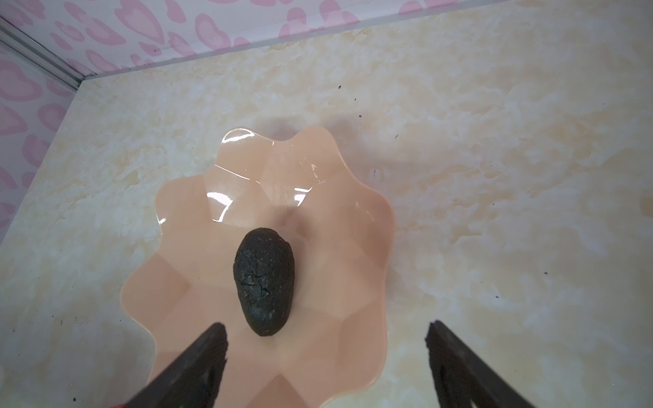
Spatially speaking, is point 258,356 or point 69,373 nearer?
point 258,356

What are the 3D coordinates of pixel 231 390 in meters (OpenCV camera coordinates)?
(-0.077, 0.145, 0.188)

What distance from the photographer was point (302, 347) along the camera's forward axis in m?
0.199

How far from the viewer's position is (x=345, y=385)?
149 mm

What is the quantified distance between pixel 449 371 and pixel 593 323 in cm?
19.2

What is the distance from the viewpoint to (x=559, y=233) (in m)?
0.194

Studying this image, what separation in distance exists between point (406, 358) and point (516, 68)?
0.301m

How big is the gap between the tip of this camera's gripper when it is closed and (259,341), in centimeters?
15.5

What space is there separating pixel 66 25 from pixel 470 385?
2.394 feet

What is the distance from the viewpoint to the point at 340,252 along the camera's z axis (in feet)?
0.719

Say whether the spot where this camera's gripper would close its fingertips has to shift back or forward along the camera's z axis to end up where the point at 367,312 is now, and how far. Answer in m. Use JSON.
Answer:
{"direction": "forward", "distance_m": 0.075}

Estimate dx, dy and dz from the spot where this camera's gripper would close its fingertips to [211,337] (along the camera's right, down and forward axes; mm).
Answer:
(-40, -4, -11)

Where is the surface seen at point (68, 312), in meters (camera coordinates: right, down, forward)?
(-0.353, 0.141, 0.313)

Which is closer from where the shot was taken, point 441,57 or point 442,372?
point 442,372

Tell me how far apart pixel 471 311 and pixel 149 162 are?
0.460 meters

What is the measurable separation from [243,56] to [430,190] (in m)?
0.353

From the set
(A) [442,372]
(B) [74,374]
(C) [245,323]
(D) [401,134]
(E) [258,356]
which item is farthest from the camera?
(B) [74,374]

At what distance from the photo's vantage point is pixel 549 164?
8.34 inches

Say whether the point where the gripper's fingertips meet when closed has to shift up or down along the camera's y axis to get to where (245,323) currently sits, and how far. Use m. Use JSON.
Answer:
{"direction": "down", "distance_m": 0.063}

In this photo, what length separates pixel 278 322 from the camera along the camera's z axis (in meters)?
0.201

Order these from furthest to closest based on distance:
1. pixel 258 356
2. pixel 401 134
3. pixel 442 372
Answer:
1. pixel 401 134
2. pixel 258 356
3. pixel 442 372

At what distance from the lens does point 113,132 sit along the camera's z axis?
41.0 cm

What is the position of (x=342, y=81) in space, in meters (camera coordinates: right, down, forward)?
(0.025, -0.153, 0.306)

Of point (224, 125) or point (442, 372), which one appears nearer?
point (442, 372)

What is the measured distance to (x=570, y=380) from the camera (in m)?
0.166

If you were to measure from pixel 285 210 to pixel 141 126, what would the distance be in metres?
0.330

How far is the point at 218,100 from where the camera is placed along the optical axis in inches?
14.21
